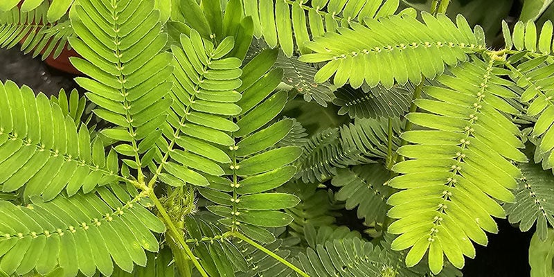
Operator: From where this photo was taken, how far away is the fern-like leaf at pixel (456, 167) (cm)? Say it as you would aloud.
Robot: fifteen centimetres
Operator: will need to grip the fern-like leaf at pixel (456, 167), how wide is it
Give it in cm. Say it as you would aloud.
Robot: two centimetres
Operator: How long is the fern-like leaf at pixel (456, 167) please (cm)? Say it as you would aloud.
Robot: four centimetres
